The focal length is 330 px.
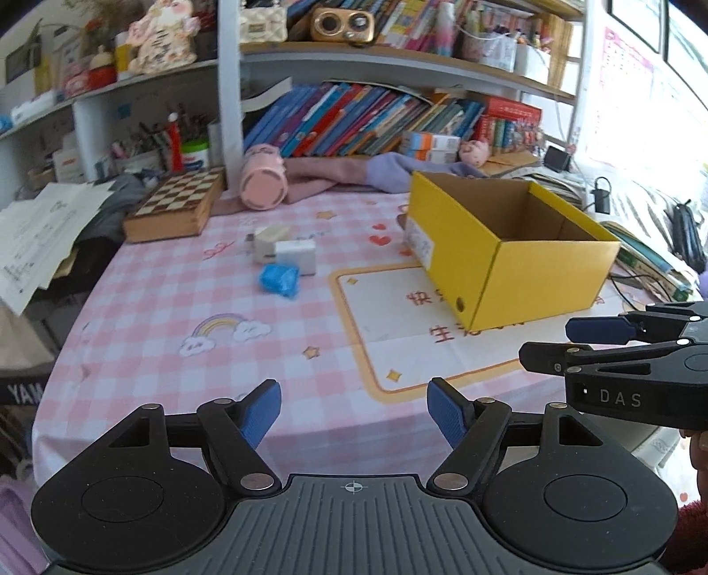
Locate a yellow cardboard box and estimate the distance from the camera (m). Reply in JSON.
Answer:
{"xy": [531, 274], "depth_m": 0.319}

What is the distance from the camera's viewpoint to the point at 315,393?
28.6 centimetres

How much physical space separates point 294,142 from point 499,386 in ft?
2.262

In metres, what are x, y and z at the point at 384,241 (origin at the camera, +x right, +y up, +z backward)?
(0.045, 0.100, -0.509)

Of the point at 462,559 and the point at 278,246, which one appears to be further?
the point at 278,246

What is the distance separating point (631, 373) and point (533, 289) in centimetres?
25.9

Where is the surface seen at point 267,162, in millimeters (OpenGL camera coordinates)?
(-159, 257, -540)

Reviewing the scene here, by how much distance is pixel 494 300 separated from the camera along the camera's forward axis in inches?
13.07

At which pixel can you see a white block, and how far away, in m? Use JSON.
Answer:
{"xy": [294, 262], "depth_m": 0.405}

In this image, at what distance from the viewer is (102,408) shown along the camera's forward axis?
0.792 ft

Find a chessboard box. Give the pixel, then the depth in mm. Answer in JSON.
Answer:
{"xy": [175, 205], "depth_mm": 486}

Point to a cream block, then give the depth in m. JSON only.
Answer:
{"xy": [270, 236], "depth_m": 0.424}

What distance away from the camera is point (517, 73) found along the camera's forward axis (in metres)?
0.616

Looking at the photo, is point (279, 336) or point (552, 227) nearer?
point (279, 336)

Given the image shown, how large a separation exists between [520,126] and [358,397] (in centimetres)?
87.5

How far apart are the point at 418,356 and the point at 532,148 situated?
0.798m

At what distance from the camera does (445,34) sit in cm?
57.1

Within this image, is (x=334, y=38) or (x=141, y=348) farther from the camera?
(x=334, y=38)

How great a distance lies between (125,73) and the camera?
0.457 metres

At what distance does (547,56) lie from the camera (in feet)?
1.884

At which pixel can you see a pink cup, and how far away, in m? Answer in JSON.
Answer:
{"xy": [261, 183], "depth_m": 0.537}

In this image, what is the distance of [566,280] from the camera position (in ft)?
1.128

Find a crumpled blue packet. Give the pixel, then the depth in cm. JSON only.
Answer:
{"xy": [279, 278], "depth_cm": 38.2}
